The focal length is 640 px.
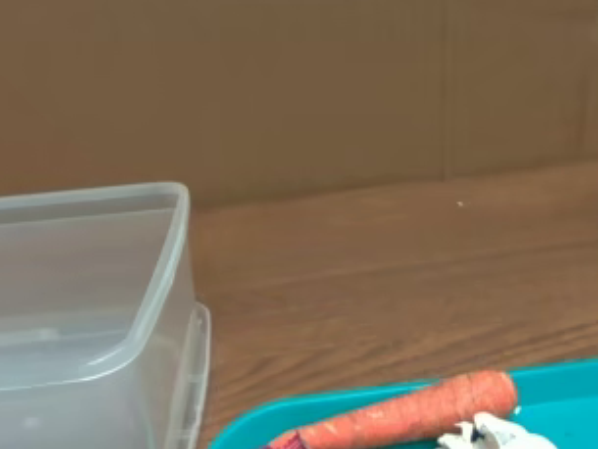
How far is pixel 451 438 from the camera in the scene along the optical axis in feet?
0.929

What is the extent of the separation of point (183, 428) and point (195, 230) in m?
0.269

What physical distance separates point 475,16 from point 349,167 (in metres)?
0.177

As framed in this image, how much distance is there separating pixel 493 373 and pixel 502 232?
0.227 metres

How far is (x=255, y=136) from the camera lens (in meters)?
0.604

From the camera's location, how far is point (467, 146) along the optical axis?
623mm

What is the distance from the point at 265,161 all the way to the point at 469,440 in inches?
15.27

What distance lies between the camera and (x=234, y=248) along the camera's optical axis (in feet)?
1.779

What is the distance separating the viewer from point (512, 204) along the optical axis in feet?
1.846

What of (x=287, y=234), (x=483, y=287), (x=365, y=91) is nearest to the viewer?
(x=483, y=287)

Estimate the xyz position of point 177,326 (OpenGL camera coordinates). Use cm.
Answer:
(-6.1, -5.2, -32.7)

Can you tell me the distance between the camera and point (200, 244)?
0.556 meters

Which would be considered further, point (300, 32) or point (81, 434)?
point (300, 32)

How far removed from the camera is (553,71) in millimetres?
599

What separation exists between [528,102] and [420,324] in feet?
0.989

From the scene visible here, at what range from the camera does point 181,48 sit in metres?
0.568

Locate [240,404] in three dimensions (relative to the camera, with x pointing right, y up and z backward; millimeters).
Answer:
(-34, -104, -364)

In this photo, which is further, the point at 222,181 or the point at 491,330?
the point at 222,181

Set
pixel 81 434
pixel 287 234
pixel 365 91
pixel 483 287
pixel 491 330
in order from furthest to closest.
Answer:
pixel 365 91 > pixel 287 234 > pixel 483 287 > pixel 491 330 > pixel 81 434

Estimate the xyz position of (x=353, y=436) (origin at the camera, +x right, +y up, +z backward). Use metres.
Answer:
(0.027, -0.104, -0.306)

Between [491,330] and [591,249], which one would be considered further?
[591,249]

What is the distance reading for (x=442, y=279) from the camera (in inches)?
18.22

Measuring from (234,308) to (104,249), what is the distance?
101 millimetres
